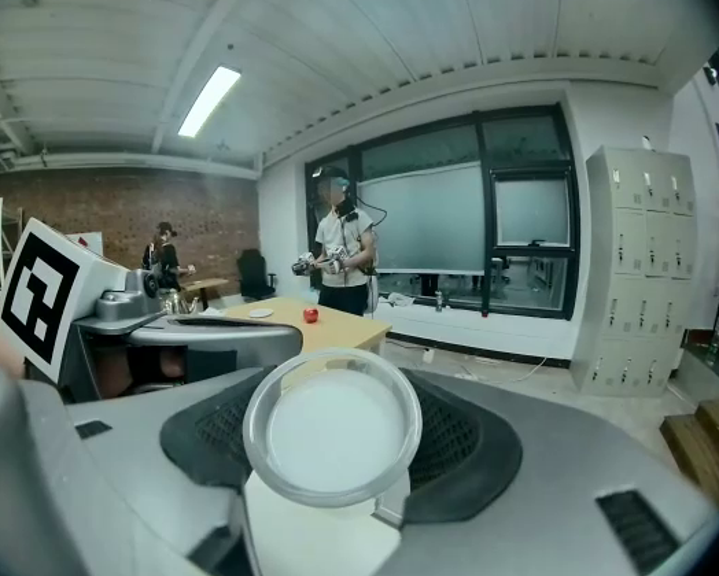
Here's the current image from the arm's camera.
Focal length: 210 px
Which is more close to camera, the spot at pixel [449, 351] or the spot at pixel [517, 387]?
spot at pixel [517, 387]
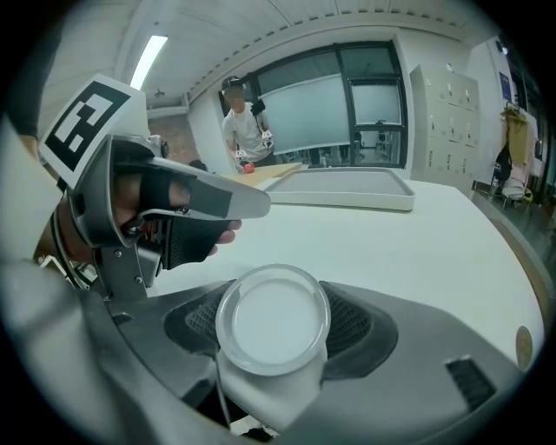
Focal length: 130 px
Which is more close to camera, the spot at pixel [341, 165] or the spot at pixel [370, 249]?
spot at pixel [370, 249]
